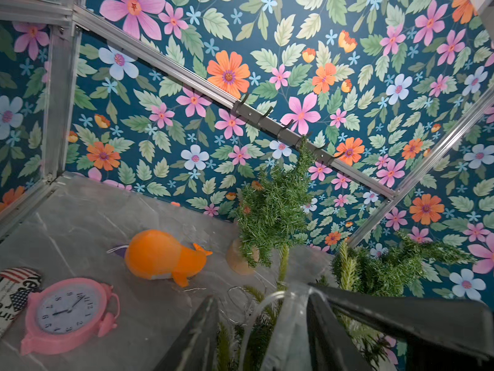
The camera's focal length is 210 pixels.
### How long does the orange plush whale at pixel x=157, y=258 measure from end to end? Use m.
0.174

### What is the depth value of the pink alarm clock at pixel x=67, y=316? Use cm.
35.4

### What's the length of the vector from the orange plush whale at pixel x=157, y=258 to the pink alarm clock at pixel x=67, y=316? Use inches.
6.2

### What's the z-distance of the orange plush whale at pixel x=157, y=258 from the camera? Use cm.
46.3

